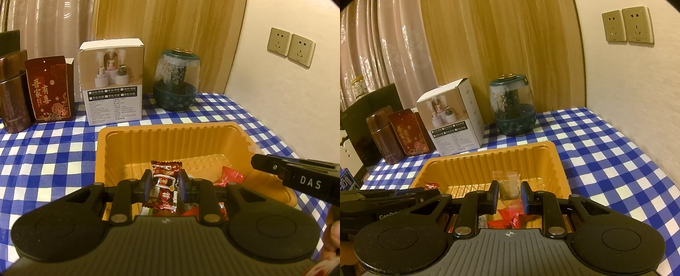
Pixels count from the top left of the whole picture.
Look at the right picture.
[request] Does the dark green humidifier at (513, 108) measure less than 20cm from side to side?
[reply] Yep
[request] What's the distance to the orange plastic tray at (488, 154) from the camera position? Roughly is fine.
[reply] 30cm
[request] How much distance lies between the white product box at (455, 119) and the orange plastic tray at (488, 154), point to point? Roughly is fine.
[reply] 16cm
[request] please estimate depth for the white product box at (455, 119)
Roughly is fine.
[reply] 39cm
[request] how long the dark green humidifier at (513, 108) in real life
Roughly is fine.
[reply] 17cm
